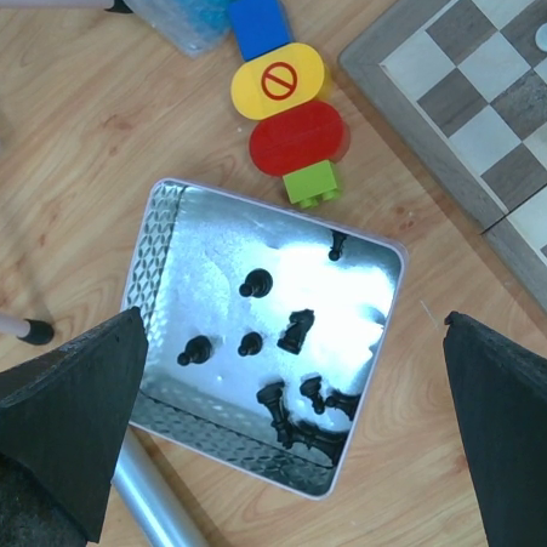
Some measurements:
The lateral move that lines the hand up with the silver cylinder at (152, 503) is 10.6 cm to the left.
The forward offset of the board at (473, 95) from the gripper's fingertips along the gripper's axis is 19.4 cm.
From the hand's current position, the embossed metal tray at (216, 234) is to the left.
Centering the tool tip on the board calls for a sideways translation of 10.5 cm to the right.
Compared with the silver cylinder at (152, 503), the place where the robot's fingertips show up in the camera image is higher.
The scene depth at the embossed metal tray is 38.3 cm.
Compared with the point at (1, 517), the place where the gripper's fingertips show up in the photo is higher.
